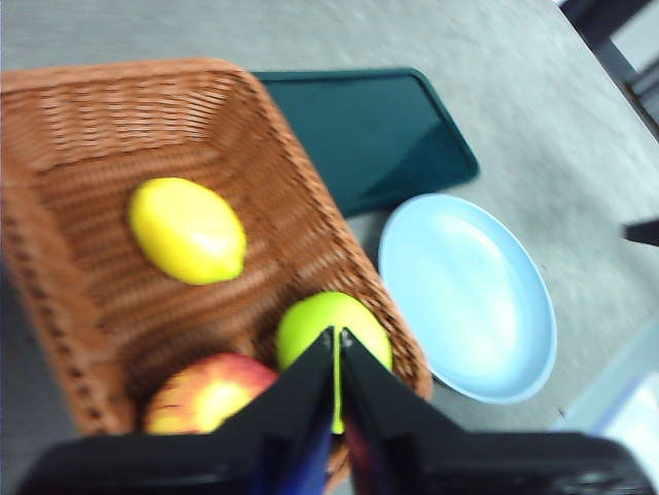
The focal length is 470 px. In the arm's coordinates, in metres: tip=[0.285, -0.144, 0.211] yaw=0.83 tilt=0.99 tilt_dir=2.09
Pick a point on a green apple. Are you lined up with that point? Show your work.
Green apple: pixel (355, 315)
Where the gripper would land if it went straight down: (199, 451)
Error right in the image ≈ 0.070 m
Error up in the image ≈ 0.072 m
Image right, in the arm's axes = (cos(yaw), sin(yaw)) = (cos(0.83), sin(0.83)) = (0.675, 0.738)
Image up, in the arm's axes = (-sin(yaw), cos(yaw)) = (-0.738, 0.675)
Move = error right · image right + error up · image up = 0.070 · (0.675, 0.738) + 0.072 · (-0.738, 0.675) = (-0.006, 0.100) m
New position = tip + move = (0.285, -0.144) + (-0.006, 0.100) = (0.279, -0.044) m
Distance to move = √((-0.006)² + 0.100²) = 0.100 m
Lined up (within 0.02 m)? 0.100 ≥ 0.02, so no
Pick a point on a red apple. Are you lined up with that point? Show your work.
Red apple: pixel (201, 396)
Where the gripper would land if it went straight down: (199, 451)
Error right in the image ≈ -0.016 m
Error up in the image ≈ 0.014 m
Image right, in the arm's axes = (cos(yaw), sin(yaw)) = (cos(0.83), sin(0.83)) = (0.675, 0.738)
Image up, in the arm's axes = (-sin(yaw), cos(yaw)) = (-0.738, 0.675)
Move = error right · image right + error up · image up = -0.016 · (0.675, 0.738) + 0.014 · (-0.738, 0.675) = (-0.021, -0.002) m
New position = tip + move = (0.285, -0.144) + (-0.021, -0.002) = (0.264, -0.146) m
Distance to move = √((-0.021)² + (-0.002)²) = 0.021 m
Lined up (within 0.02 m)? 0.021 ≥ 0.02, so no
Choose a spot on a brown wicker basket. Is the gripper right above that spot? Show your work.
Brown wicker basket: pixel (62, 135)
Where the gripper would land if it went straight down: (199, 451)
Error right in the image ≈ -0.124 m
Error up in the image ≈ 0.178 m
Image right, in the arm's axes = (cos(yaw), sin(yaw)) = (cos(0.83), sin(0.83)) = (0.675, 0.738)
Image up, in the arm's axes = (-sin(yaw), cos(yaw)) = (-0.738, 0.675)
Move = error right · image right + error up · image up = -0.124 · (0.675, 0.738) + 0.178 · (-0.738, 0.675) = (-0.215, 0.029) m
New position = tip + move = (0.285, -0.144) + (-0.215, 0.029) = (0.070, -0.115) m
Distance to move = √((-0.215)² + 0.029²) = 0.217 m
Lined up (within 0.02 m)? 0.217 ≥ 0.02, so no
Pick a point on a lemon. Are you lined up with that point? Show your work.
Lemon: pixel (187, 230)
Where the gripper would land if it went straight down: (199, 451)
Error right in the image ≈ -0.037 m
Error up in the image ≈ 0.111 m
Image right, in the arm's axes = (cos(yaw), sin(yaw)) = (cos(0.83), sin(0.83)) = (0.675, 0.738)
Image up, in the arm's axes = (-sin(yaw), cos(yaw)) = (-0.738, 0.675)
Move = error right · image right + error up · image up = -0.037 · (0.675, 0.738) + 0.111 · (-0.738, 0.675) = (-0.107, 0.048) m
New position = tip + move = (0.285, -0.144) + (-0.107, 0.048) = (0.178, -0.096) m
Distance to move = √((-0.107)² + 0.048²) = 0.117 m
Lined up (within 0.02 m)? 0.117 ≥ 0.02, so no
